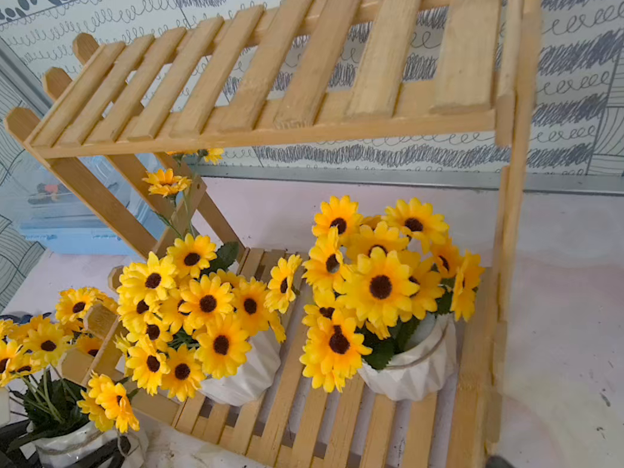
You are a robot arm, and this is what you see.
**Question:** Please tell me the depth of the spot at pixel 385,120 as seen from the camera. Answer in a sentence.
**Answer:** The depth is 158mm.

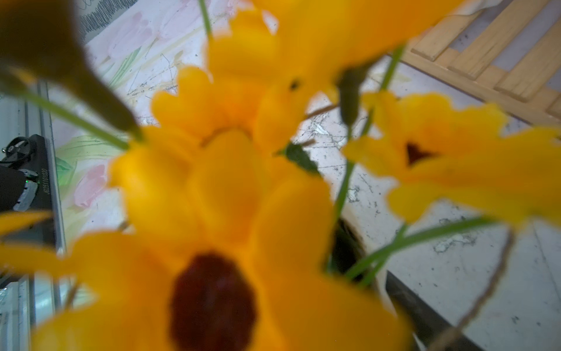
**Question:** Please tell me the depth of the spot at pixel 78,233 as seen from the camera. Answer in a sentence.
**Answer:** The depth is 220mm.

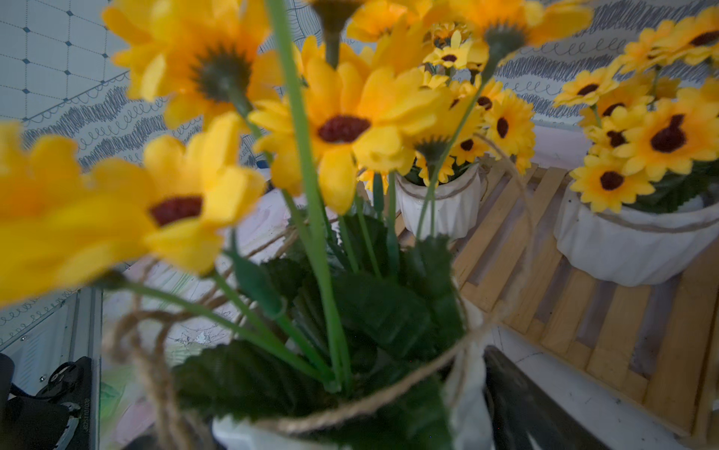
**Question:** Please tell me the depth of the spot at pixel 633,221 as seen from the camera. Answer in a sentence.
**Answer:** The depth is 180mm.

